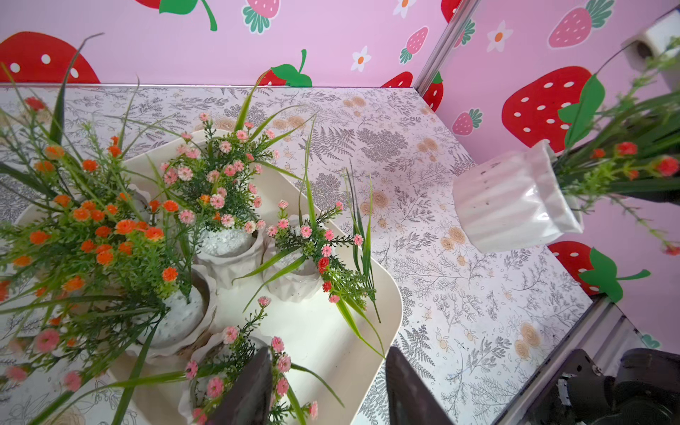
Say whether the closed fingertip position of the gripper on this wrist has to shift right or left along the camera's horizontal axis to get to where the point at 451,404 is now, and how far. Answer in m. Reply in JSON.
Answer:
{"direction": "right", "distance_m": 0.164}

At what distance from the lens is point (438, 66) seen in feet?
2.440

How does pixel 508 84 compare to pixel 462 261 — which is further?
pixel 508 84

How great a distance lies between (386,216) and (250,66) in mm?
432

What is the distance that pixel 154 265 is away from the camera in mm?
165

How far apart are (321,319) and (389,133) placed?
45.1cm

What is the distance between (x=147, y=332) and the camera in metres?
0.197

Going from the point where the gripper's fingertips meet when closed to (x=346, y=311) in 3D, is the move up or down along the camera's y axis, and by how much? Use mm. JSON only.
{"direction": "down", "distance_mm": 36}

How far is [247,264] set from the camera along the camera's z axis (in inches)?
10.95

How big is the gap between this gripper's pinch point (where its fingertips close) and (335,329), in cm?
24.7

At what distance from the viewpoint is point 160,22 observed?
408mm

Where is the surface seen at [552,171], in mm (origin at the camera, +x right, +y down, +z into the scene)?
(182, -38, 196)

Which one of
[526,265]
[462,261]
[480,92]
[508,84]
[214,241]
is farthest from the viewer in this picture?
[480,92]

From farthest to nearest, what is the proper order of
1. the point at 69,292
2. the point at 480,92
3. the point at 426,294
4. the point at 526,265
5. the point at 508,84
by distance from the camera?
1. the point at 480,92
2. the point at 508,84
3. the point at 526,265
4. the point at 426,294
5. the point at 69,292

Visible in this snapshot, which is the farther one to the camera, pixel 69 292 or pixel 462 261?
pixel 462 261

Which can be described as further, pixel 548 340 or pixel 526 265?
pixel 526 265

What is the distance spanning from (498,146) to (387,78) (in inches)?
14.54

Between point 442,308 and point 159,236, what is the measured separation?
400mm

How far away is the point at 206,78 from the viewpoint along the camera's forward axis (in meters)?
0.507

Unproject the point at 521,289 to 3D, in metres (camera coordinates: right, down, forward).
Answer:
(0.372, 0.126, 0.465)

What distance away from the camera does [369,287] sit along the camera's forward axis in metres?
0.262

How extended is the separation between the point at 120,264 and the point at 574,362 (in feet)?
2.111

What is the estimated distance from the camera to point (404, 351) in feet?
1.119

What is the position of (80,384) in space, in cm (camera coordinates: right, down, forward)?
(-14.0, 8.5, 13.1)

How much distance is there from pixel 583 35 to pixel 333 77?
1.750 feet

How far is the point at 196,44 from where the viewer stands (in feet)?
1.496

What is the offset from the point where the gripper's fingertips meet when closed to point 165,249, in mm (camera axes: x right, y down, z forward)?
(-116, -32, 70)
